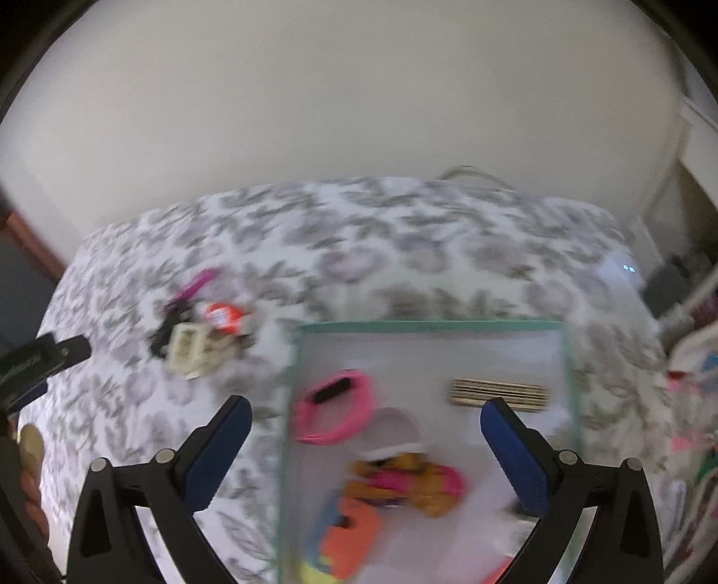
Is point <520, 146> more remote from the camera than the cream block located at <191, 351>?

Yep

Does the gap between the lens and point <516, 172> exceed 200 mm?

Yep

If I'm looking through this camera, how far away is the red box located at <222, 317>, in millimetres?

Estimated at 248 mm.

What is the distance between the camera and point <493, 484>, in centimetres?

I'd estimate 16.7 cm.

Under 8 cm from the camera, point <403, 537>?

Nope

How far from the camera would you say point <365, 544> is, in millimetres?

About 144 mm.

